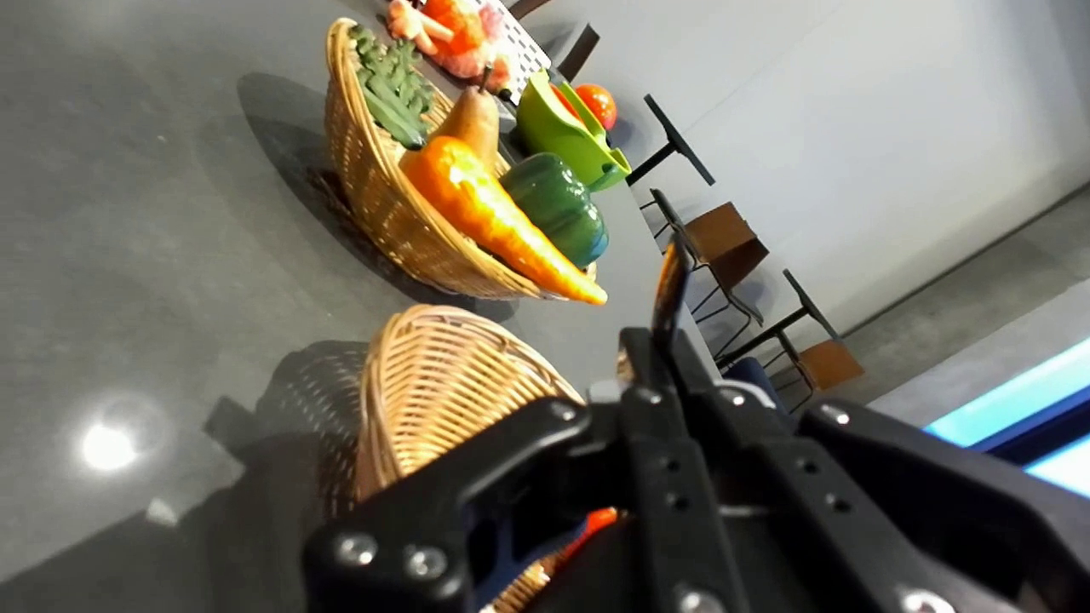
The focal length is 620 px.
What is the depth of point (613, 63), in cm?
300.7
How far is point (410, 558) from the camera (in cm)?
8.5
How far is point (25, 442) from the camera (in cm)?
17.0
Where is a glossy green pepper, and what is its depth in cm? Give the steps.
Position in the image: (550, 194)
Opposite edges: (532, 155), (608, 236)
Size in pixels = √((608 - 532)² + (236 - 155)²) = 111 px
Real size ≈ 7.4 cm
Distance from the camera = focal length × real size / size in pixels = 620 × 7.4 / 111 = 41.3 cm
